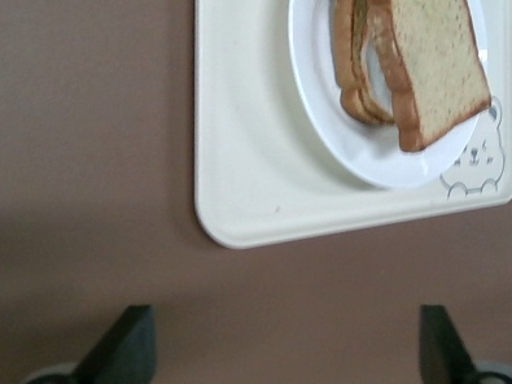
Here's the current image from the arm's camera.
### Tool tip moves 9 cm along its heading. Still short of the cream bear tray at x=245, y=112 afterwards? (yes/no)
Yes.

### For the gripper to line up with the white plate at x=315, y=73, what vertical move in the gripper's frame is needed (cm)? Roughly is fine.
9 cm up.

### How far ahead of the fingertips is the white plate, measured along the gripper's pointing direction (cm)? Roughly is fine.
~22 cm.

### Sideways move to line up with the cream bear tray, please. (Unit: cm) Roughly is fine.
4 cm left.

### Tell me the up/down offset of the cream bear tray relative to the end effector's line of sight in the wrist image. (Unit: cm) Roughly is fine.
6 cm up.

